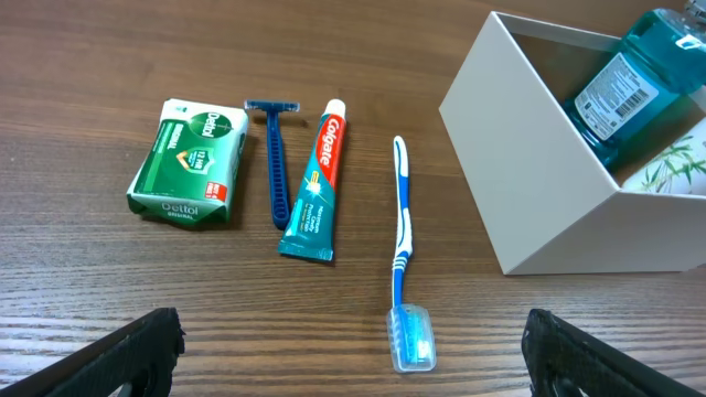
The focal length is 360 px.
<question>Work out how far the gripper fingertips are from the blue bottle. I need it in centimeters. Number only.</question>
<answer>34.3</answer>
